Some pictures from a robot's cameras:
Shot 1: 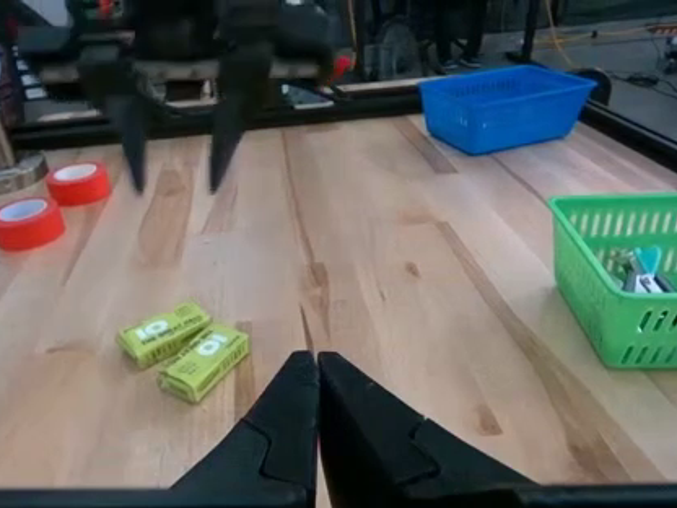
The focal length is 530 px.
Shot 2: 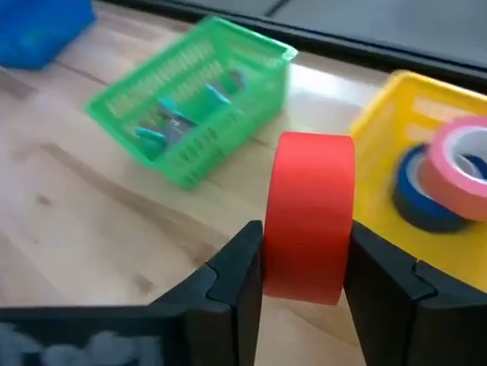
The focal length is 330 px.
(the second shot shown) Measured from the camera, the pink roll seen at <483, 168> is 0.21 meters away.
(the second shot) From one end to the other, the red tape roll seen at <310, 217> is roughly 0.05 meters.
